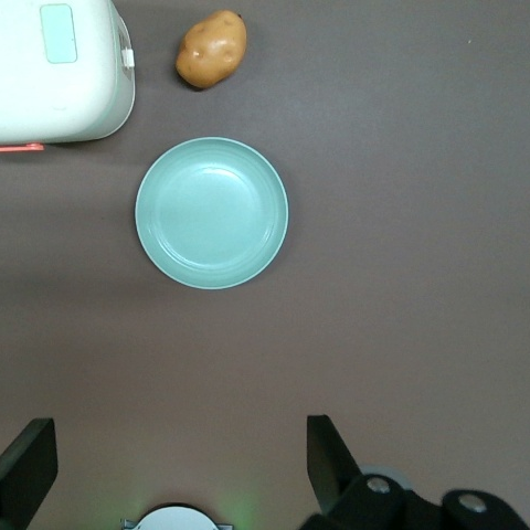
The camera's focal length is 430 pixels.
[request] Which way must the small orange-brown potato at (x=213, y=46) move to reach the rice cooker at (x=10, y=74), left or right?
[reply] Left
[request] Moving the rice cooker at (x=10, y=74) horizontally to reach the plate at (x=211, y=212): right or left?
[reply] Right
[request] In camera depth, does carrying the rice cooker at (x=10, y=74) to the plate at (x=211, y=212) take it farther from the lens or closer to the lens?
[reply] Farther
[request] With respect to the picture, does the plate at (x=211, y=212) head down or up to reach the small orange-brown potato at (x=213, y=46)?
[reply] Up
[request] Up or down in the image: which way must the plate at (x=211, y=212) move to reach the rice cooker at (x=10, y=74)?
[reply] Up
